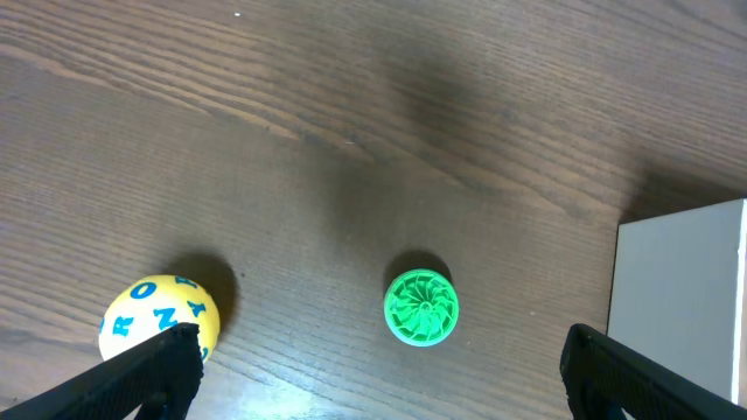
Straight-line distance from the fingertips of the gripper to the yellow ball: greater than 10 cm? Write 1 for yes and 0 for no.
1
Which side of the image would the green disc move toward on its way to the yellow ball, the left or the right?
left
